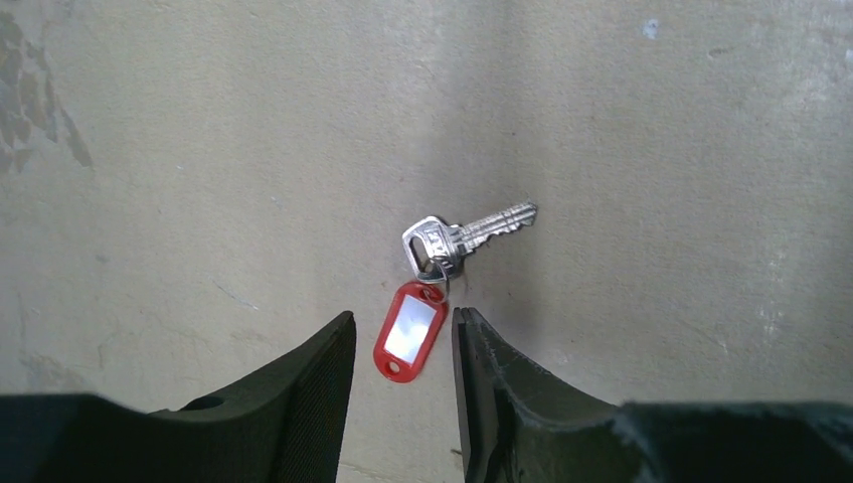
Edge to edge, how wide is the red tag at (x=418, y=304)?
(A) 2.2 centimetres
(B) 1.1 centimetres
A
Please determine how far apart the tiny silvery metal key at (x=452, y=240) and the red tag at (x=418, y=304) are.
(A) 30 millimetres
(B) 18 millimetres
A
